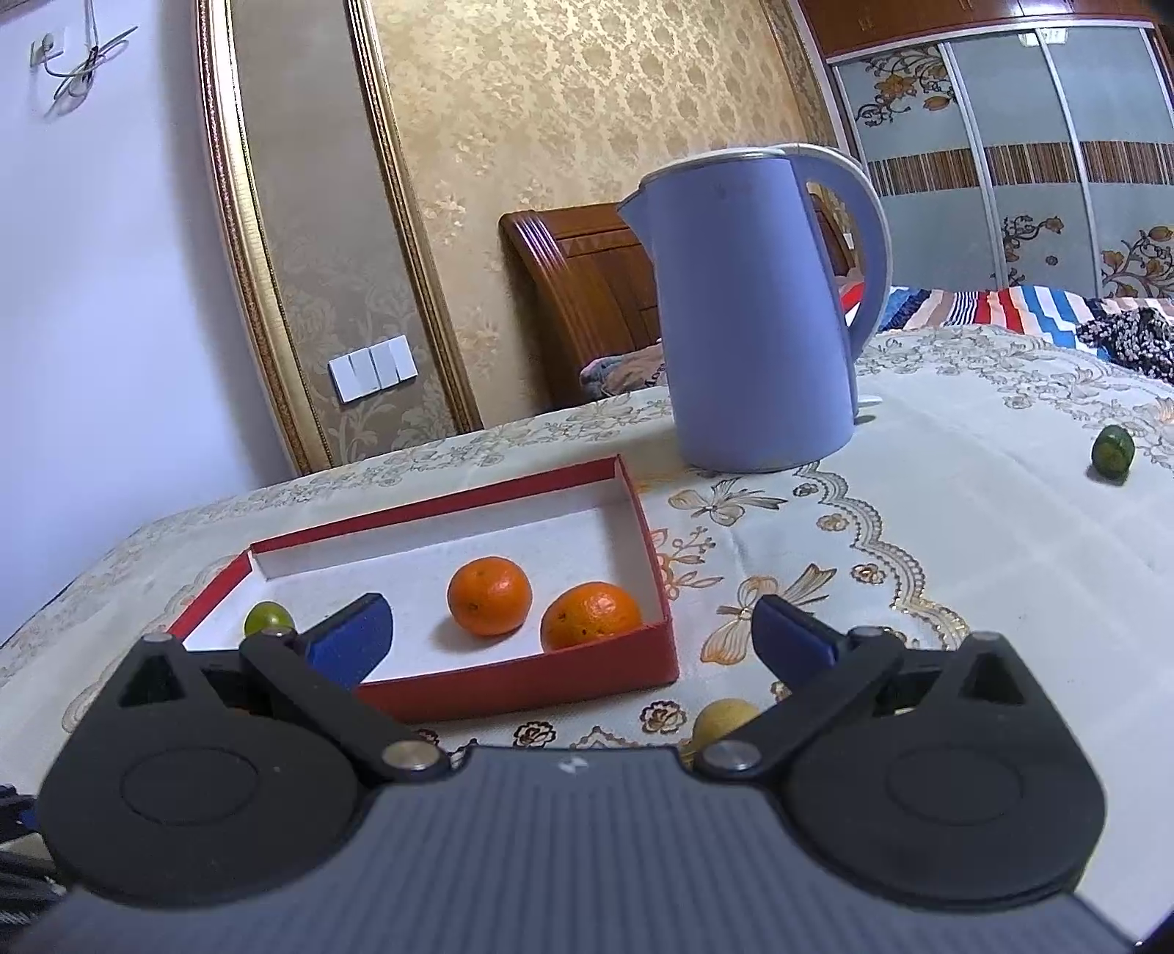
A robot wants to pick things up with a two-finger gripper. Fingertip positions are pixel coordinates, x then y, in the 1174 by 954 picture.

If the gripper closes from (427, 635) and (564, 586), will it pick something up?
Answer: Yes

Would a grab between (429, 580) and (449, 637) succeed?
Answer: No

